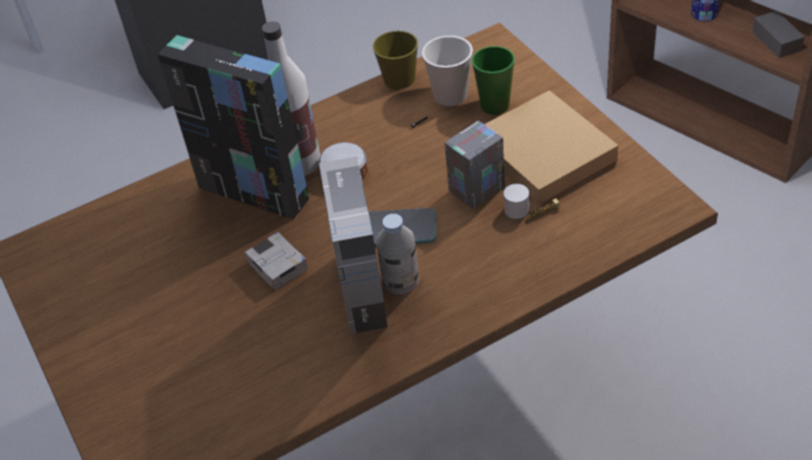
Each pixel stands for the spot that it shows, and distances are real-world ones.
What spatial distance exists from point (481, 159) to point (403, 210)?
0.165 metres

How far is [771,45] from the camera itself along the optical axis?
8.854ft

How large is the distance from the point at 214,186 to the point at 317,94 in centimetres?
129.1

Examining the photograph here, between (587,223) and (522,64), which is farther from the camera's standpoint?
(522,64)

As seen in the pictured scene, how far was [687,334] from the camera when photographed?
255.7 cm

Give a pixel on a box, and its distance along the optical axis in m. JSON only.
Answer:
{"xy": [475, 164], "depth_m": 1.875}

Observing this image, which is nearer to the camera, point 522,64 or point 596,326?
point 522,64

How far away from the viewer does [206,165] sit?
6.469 feet

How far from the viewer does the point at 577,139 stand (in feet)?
6.507

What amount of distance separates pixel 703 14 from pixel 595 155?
1.012 meters

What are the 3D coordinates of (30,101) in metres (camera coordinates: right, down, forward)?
(-1.111, -0.381, 3.351)

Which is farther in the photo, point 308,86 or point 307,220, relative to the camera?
point 308,86

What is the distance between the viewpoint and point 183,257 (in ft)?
6.308

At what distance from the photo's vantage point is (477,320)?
177.3 centimetres

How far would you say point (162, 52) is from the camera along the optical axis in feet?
5.968

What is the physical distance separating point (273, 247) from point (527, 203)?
1.411 ft

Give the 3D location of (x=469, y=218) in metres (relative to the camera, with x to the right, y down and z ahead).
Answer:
(0.108, -0.020, 1.927)

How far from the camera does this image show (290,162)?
1893mm
